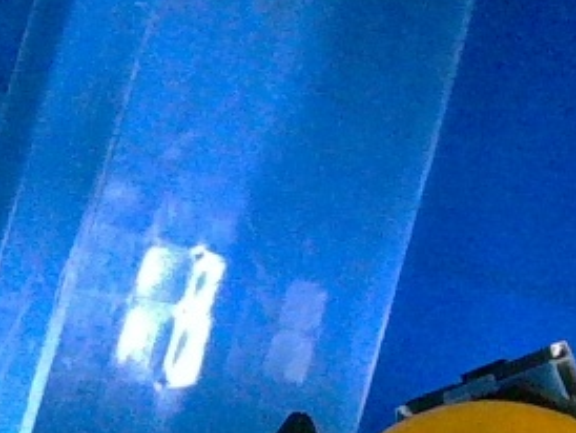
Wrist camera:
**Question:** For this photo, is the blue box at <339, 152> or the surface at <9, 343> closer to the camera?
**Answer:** surface at <9, 343>

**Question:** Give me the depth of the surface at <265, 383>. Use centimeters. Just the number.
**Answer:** 44

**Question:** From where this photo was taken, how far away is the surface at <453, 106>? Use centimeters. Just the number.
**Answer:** 51

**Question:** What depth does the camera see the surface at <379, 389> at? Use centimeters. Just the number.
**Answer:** 49

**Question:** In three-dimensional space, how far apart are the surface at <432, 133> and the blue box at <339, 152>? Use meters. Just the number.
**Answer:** 0.08

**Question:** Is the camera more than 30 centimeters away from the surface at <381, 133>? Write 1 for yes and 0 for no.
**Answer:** 1

